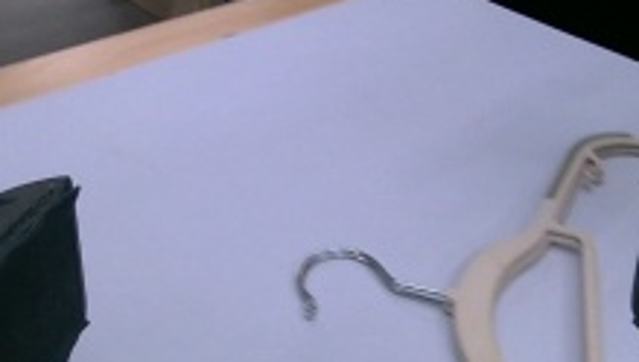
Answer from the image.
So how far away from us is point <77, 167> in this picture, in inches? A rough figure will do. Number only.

16

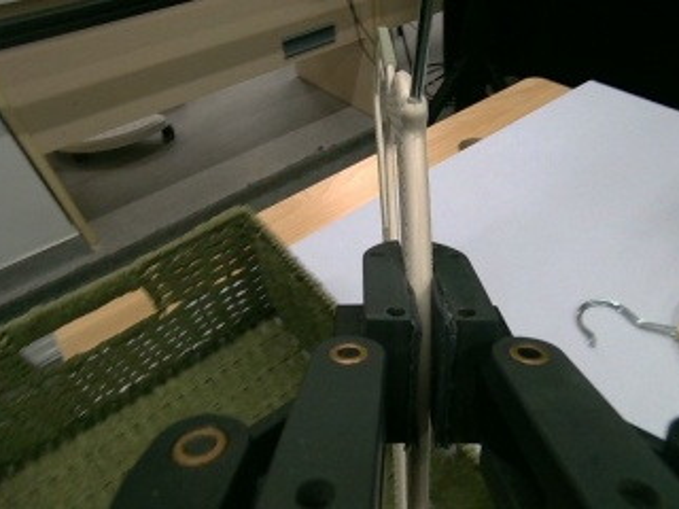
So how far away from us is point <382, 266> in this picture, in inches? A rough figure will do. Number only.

4

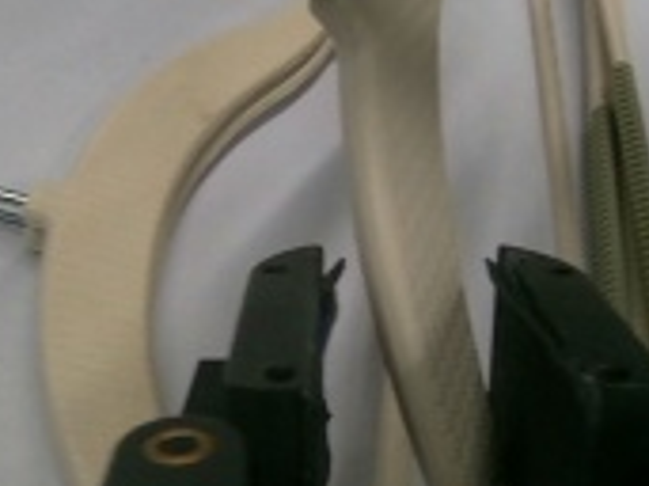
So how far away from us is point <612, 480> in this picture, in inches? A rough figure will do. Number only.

3

